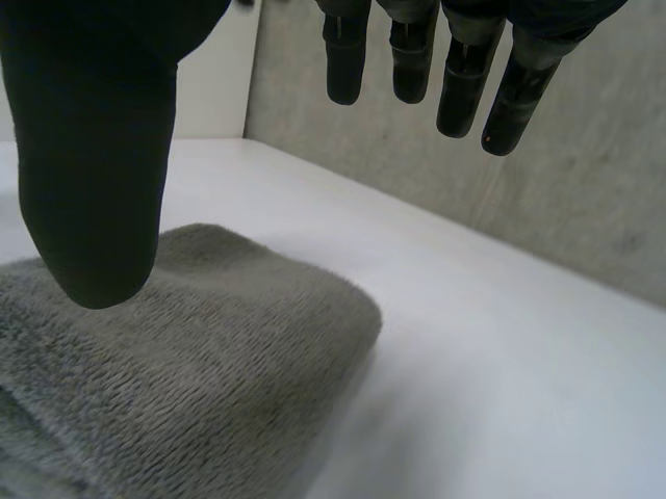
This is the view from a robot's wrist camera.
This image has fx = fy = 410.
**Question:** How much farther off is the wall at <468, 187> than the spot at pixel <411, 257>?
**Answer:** 16.2 cm

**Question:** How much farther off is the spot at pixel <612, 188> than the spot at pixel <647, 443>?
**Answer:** 26.9 cm

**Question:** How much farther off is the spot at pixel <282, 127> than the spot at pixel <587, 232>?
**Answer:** 30.7 cm

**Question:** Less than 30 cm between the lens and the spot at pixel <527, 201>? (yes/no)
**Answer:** no

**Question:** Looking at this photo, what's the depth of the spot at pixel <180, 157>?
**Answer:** 71.6 cm

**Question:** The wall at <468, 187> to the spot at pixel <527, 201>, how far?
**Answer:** 9.4 cm

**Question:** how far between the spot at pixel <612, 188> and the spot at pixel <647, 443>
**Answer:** 38.8 cm

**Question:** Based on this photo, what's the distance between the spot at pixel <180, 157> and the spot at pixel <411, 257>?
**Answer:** 44.5 cm

